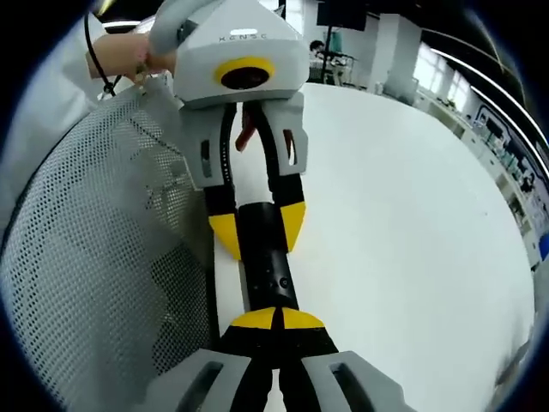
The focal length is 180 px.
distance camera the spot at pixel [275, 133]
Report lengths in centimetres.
12.7 cm.
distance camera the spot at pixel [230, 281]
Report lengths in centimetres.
16.5 cm.
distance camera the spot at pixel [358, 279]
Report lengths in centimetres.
17.0 cm.
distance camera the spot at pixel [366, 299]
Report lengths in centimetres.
15.8 cm.
